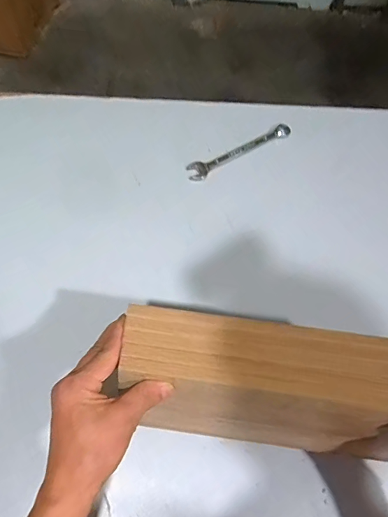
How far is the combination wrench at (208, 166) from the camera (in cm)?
66.9
